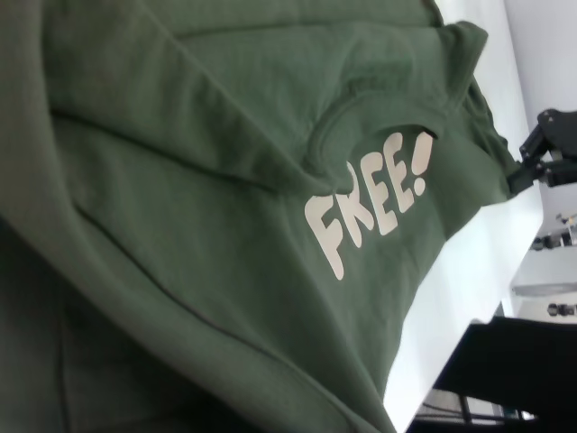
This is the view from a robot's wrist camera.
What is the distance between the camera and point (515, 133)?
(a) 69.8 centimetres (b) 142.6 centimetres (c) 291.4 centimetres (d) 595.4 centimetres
(a)
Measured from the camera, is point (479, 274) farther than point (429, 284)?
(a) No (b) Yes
(b)
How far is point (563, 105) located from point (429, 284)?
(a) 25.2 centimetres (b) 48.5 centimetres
(b)
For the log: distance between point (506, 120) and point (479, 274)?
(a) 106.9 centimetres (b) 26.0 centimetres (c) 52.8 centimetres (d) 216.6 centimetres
(b)
